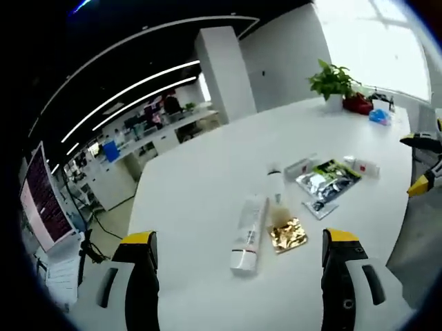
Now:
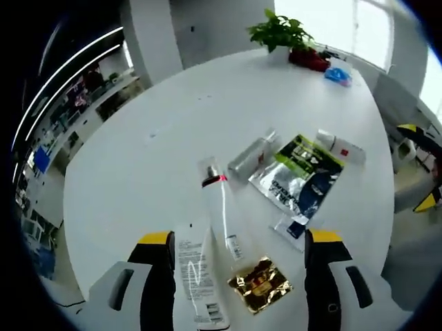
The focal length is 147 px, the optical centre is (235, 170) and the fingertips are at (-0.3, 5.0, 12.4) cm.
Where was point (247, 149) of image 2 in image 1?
[297, 162]
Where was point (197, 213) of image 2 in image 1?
[260, 191]
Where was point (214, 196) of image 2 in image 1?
[274, 180]
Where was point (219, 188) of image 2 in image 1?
[277, 176]
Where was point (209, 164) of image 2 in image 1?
[273, 165]
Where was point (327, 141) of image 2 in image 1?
[350, 162]
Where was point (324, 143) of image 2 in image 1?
[349, 164]
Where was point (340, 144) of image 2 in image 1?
[359, 163]
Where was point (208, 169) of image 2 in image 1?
[272, 167]
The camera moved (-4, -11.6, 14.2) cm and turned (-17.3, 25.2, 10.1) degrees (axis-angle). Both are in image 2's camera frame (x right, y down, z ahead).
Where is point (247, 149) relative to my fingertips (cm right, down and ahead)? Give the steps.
In image 1: (297, 162)
Lens distortion: small
Corrected for the turn = (297, 162) rotated by (17.3, -25.2, -10.1) degrees = (224, 112)
Disparity in y = 112 - 149 = -37 px
Pixels from centre = 112 - 170 = -58 px
Depth = (focal length * move down - pixels from centre * move ahead) / disparity = (147 * (-11.6) - (-58) * 14.2) / (-37) = (-1705.2 - (-823.6)) / (-37) = -881.6 / (-37) = 23.8 cm
Right of the camera = (x - centre x) * depth / focal length = (247 - 235) * 23.8 / 147 = 1.9 cm
Down from the camera = (y - centre y) * depth / focal length = (149 - 170) * 23.8 / 147 = -3.4 cm
Offset = (right, down, depth) - fingertips = (1.9, -3.4, 23.8) - (-0.3, 5.0, 12.4) = (2.2, -8.4, 11.4) cm
If I closed now, would that point be between the fingertips? no
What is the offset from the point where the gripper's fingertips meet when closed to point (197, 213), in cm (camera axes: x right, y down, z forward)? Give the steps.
In image 1: (260, 191)
Lens distortion: small
Corrected for the turn = (260, 191) rotated by (17.3, -25.2, -10.1) degrees = (193, 147)
Disparity in y = 147 - 213 = -66 px
Pixels from centre = 147 - 170 = -23 px
Depth = (focal length * move down - pixels from centre * move ahead) / disparity = (147 * (-11.6) - (-23) * 14.2) / (-66) = (-1705.2 - (-326.6)) / (-66) = -1378.6 / (-66) = 20.9 cm
Right of the camera ~ -5.8 cm
Down from the camera ~ 6.5 cm
Offset = (right, down, depth) - fingertips = (-5.8, 6.5, 20.9) - (-0.3, 5.0, 12.4) = (-5.5, 1.5, 8.5) cm
If I closed now, would that point be between the fingertips? no
